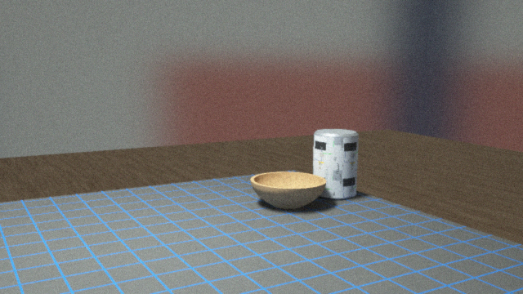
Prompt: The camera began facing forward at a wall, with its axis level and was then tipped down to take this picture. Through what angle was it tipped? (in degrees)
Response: 9 deg

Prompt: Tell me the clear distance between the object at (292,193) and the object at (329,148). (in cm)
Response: 0.6cm

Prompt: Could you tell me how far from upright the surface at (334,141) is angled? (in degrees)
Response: 0 deg

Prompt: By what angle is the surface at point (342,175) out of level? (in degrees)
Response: 90 deg

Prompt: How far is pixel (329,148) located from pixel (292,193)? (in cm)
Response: 12.0cm

